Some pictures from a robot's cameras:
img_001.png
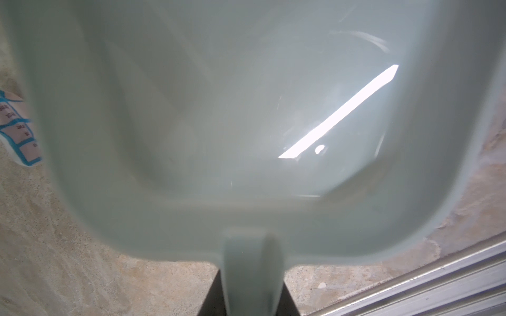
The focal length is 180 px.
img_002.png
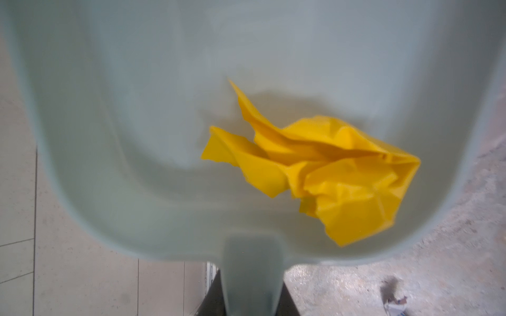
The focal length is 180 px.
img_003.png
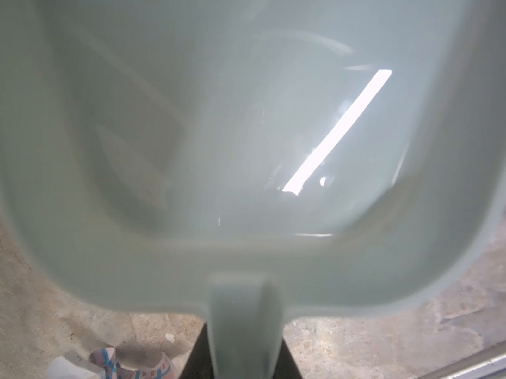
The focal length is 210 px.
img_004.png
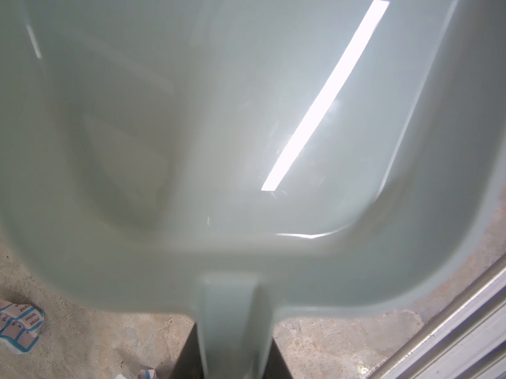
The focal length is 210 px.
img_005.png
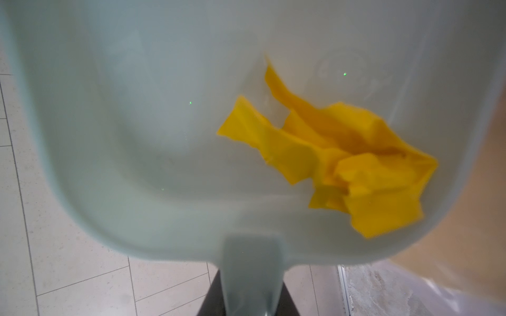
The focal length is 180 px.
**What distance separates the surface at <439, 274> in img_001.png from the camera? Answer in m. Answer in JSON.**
{"answer_m": 0.146}

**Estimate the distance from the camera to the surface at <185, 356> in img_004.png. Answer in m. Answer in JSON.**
{"answer_m": 0.058}

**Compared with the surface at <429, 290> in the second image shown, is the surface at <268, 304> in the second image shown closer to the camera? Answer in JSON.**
{"answer": true}

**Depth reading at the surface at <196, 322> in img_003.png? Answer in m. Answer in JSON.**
{"answer_m": 0.129}

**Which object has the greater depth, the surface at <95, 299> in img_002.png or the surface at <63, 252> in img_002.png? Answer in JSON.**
{"answer": "surface at <95, 299> in img_002.png"}

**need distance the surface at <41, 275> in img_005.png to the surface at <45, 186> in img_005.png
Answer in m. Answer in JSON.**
{"answer_m": 0.121}

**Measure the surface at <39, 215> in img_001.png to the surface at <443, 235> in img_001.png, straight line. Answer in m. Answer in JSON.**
{"answer_m": 0.369}

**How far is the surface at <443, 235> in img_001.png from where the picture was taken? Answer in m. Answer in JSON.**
{"answer_m": 0.137}

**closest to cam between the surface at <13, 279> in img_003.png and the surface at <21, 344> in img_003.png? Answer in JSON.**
{"answer": "surface at <13, 279> in img_003.png"}

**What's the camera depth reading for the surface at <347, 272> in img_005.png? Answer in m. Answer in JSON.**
{"answer_m": 0.410}

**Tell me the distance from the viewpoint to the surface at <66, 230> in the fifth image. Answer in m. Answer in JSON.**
{"answer_m": 0.267}

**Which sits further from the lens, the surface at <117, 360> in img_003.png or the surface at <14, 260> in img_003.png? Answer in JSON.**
{"answer": "surface at <117, 360> in img_003.png"}

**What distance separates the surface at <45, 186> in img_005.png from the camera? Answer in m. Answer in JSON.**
{"answer_m": 0.260}

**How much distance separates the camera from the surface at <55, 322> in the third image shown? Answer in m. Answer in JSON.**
{"answer_m": 0.144}

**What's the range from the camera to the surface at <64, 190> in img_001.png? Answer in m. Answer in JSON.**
{"answer_m": 0.165}

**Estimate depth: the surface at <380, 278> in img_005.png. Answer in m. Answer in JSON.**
{"answer_m": 0.343}

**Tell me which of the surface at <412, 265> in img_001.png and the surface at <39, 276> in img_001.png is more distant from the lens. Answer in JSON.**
{"answer": "surface at <39, 276> in img_001.png"}

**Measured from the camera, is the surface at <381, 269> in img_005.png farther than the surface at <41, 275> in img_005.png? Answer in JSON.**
{"answer": true}

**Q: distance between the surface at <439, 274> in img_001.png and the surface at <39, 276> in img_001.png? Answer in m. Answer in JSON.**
{"answer_m": 0.418}

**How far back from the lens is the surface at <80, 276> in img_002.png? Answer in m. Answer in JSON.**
{"answer_m": 0.247}

